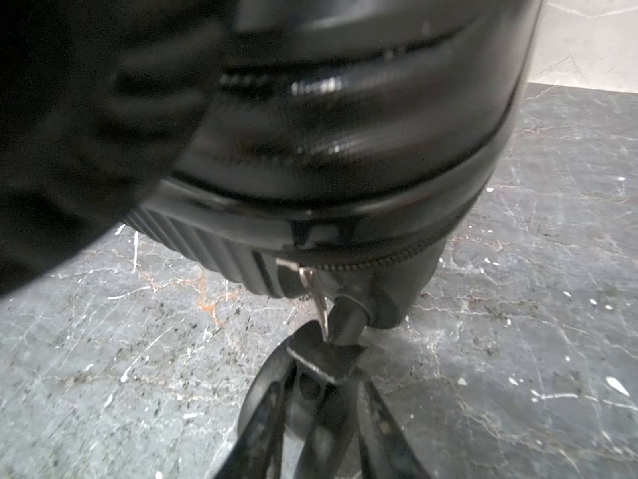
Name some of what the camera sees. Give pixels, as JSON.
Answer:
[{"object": "zippers", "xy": [375, 263]}]

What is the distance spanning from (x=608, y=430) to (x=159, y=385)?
23.8 cm

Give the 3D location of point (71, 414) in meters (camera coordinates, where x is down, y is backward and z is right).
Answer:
(0.094, -0.159, -0.143)

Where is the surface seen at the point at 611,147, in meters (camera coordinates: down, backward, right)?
(-0.081, -0.242, 0.274)

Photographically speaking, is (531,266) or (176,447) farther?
(531,266)

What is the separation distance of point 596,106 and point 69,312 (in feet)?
1.722

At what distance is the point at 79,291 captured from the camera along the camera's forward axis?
212 mm

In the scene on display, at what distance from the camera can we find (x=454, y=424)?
133 millimetres

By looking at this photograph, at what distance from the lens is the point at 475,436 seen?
0.426ft

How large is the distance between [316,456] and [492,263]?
16.1 cm

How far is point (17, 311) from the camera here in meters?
0.208

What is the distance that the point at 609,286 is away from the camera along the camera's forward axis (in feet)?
0.545

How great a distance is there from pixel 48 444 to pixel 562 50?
1.879 feet

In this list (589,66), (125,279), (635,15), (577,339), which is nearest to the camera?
(577,339)

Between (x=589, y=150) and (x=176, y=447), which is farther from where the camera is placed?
(x=589, y=150)

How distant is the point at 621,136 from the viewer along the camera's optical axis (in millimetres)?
250

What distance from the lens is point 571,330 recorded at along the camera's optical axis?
0.502 ft

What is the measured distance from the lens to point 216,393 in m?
0.156
